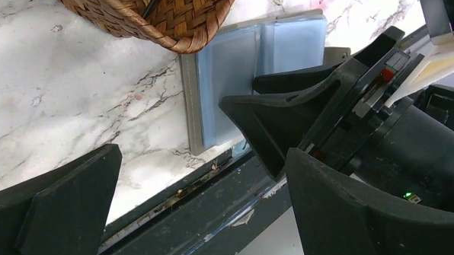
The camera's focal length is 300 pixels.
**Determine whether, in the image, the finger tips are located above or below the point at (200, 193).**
above

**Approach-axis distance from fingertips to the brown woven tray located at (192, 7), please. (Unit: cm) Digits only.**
6.3

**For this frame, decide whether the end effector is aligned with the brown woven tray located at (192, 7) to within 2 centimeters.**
no

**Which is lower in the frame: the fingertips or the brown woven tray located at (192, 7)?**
the fingertips

